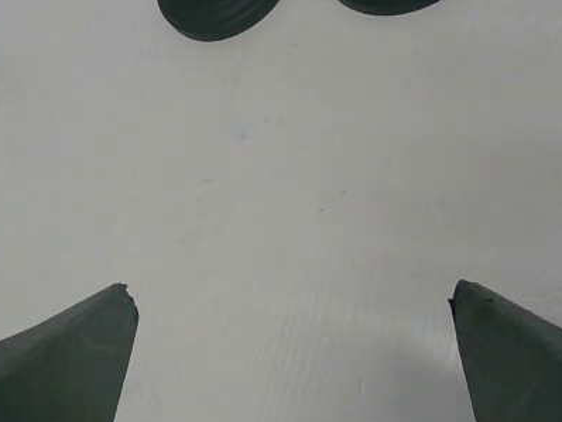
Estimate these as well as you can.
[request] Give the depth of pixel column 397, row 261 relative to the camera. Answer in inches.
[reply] 11.7
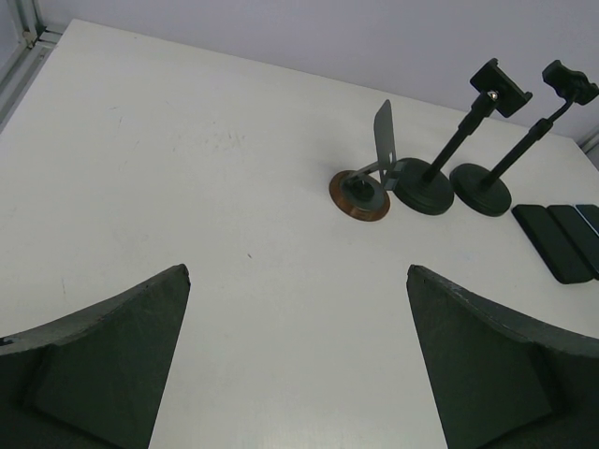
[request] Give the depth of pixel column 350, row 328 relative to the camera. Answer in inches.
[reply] 15.9
